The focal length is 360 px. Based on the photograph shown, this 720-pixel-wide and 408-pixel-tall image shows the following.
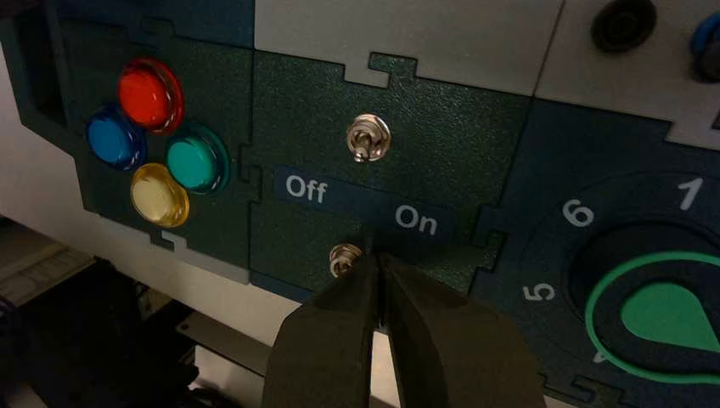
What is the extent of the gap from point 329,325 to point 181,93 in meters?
0.12

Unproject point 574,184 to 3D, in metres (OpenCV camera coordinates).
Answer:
(0.070, -0.007, 0.114)

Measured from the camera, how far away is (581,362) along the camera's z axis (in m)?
0.13

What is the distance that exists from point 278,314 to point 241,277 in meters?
0.14

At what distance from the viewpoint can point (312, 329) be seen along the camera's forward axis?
79 millimetres

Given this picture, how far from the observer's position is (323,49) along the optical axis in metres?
0.13

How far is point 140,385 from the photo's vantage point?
359 mm

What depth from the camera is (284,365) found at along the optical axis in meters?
0.07

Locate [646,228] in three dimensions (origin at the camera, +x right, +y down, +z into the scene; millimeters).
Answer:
(88, 7, 108)

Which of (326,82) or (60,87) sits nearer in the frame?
(326,82)

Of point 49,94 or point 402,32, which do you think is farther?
point 49,94

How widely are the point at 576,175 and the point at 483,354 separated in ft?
0.24

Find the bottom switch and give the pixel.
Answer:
(344, 259)

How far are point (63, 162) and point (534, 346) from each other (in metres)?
0.40

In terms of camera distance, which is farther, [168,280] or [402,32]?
[168,280]

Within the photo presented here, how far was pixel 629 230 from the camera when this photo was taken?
0.358 ft

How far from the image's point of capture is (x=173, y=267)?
33.0 centimetres

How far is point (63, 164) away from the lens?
33.4 cm
